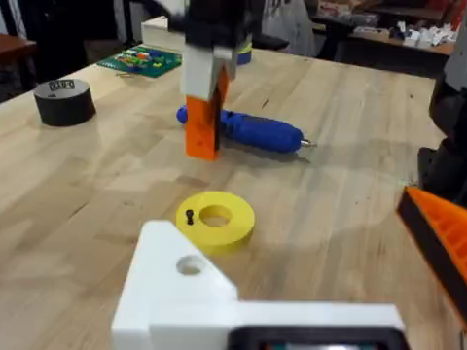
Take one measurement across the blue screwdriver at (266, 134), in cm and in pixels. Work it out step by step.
True size ≈ 4.3 cm
Edges: (264, 148), (270, 120)
Size in pixels = √((270 - 264)² + (148 - 120)²) = 29 px
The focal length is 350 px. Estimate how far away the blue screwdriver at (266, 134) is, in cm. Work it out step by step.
Distance from the camera = focal length × true size / size in pixels = 350 × 4.3 / 29 = 51.9 cm
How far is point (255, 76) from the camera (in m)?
0.81
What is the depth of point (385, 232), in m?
0.41
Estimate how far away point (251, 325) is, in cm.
9.8
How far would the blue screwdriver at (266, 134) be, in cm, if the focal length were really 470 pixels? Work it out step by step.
Distance from the camera = focal length × true size / size in pixels = 470 × 4.3 / 29 = 69.7 cm
